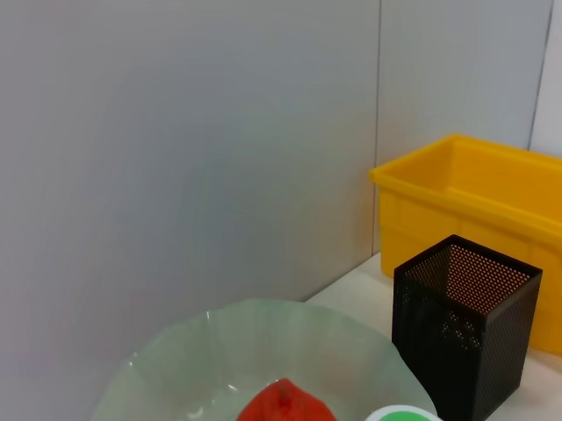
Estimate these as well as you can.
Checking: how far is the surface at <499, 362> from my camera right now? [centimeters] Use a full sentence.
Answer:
The camera sees the surface at <499, 362> at a depth of 37.0 centimeters.
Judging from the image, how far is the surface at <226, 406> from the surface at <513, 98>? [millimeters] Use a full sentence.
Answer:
The vector from the surface at <226, 406> to the surface at <513, 98> has a length of 586 millimeters.
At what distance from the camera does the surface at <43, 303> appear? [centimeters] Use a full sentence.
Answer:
The surface at <43, 303> lies at roughly 33.5 centimeters from the camera.
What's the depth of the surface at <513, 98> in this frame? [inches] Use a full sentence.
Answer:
The distance between the lens and the surface at <513, 98> is 29.5 inches.
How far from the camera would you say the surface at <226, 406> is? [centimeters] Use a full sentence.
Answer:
The distance from the camera to the surface at <226, 406> is 41.2 centimeters.
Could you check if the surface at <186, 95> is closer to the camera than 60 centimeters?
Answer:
yes
